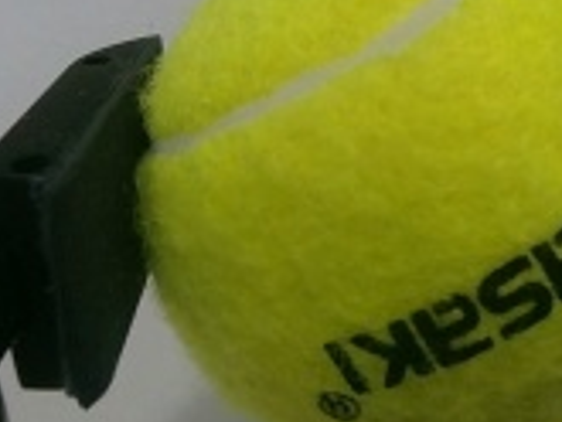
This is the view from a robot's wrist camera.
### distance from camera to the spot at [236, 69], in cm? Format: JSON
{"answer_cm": 8.2}

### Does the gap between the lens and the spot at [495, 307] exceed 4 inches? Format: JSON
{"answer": false}

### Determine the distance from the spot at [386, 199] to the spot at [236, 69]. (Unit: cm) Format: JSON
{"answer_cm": 2.3}

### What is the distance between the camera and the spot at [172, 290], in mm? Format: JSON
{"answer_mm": 93}

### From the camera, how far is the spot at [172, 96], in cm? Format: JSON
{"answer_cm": 9.0}

